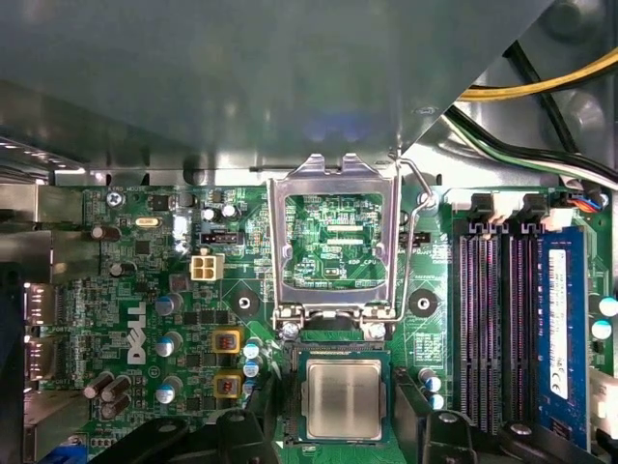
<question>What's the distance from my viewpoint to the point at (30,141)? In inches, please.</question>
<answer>Depth: 4.9 in.</answer>
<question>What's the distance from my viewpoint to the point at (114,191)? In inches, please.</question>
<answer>Depth: 6.5 in.</answer>
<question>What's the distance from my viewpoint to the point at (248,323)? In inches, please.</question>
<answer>Depth: 6.4 in.</answer>
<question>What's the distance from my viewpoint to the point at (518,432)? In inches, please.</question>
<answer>Depth: 4.0 in.</answer>
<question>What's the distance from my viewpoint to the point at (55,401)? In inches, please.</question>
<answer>Depth: 5.8 in.</answer>
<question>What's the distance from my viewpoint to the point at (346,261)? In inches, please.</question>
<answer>Depth: 6.4 in.</answer>
